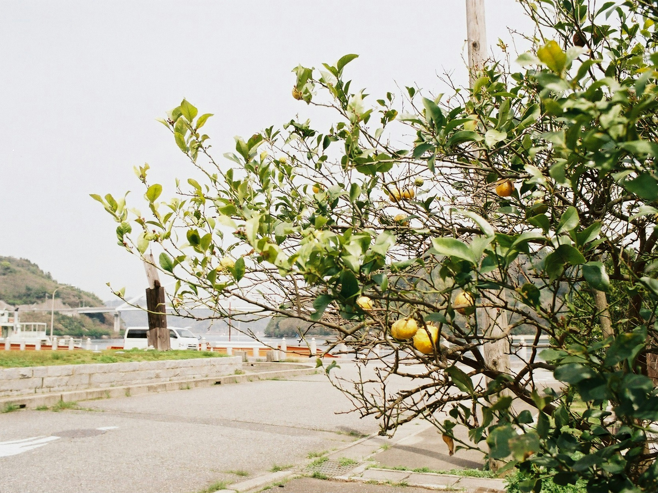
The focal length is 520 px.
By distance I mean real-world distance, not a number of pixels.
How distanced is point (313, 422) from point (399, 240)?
22.3ft

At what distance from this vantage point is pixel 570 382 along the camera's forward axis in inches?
41.0

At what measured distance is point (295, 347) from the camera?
25240mm

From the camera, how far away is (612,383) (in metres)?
1.04

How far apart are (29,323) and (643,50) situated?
4381cm

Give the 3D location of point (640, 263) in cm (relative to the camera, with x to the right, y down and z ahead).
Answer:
(119, 6, 201)

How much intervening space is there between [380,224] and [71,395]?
9.38 m

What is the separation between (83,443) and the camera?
646cm

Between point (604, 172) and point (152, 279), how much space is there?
1385cm

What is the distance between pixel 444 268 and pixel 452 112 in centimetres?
48

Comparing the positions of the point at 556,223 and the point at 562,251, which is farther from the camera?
the point at 556,223

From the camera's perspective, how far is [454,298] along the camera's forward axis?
2320mm

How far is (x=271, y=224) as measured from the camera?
165 centimetres

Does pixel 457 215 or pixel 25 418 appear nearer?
pixel 457 215

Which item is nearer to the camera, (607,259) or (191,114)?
(191,114)

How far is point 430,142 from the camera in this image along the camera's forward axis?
4.93ft

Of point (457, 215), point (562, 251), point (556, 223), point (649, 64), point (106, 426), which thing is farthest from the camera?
point (106, 426)

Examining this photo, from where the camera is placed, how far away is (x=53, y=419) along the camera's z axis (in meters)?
8.11

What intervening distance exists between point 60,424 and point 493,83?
792 cm

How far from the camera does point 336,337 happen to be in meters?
2.09

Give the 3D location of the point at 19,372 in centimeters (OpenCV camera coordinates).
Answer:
(-558, 227, 940)

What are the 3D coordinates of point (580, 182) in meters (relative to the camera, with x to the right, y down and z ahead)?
(0.96, -0.24, 2.01)

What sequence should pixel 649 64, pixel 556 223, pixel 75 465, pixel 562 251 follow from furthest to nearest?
pixel 75 465 > pixel 649 64 > pixel 556 223 > pixel 562 251
